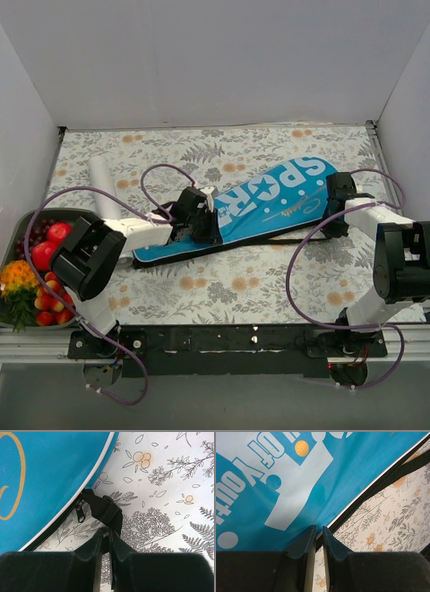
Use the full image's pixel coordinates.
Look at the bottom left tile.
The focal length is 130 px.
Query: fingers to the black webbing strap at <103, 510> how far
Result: approx. 3.2 cm
